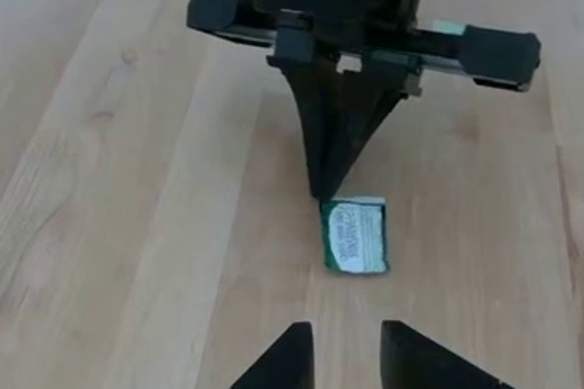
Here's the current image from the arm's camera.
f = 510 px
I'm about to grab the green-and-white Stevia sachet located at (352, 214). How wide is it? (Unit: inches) 1.3 inches.
